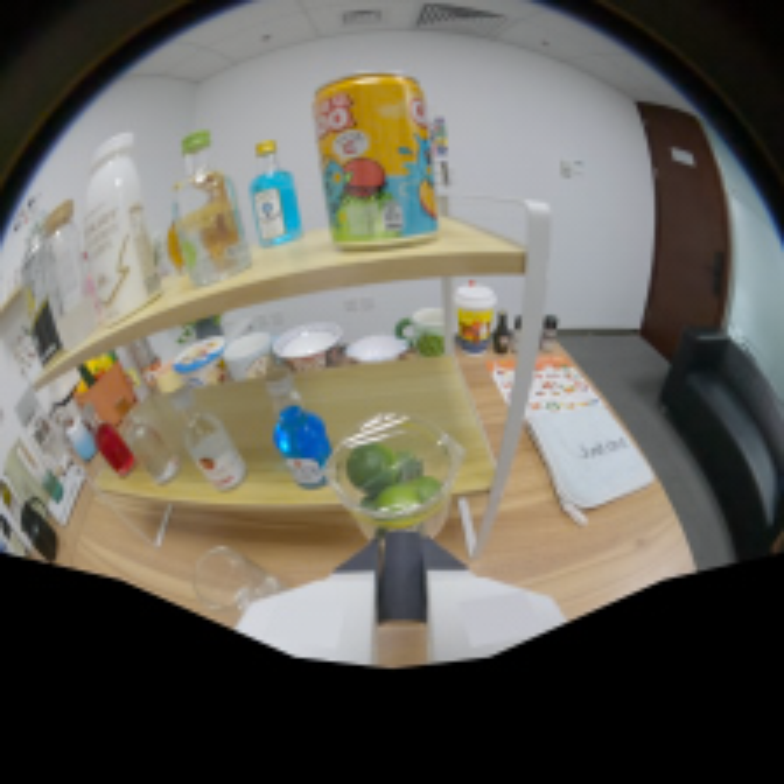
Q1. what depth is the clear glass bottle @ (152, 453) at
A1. 22.0 cm.

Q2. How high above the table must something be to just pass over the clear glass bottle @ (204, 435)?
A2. 25.4 cm.

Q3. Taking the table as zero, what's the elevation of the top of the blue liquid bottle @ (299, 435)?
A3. 25.9 cm.

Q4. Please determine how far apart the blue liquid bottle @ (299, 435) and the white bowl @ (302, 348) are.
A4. 47.6 cm.

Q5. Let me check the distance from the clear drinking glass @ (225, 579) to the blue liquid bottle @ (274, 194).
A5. 34.6 cm.

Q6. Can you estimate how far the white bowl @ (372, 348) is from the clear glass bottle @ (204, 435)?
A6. 48.4 cm.

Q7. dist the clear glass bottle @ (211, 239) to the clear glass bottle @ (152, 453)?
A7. 21.6 cm.

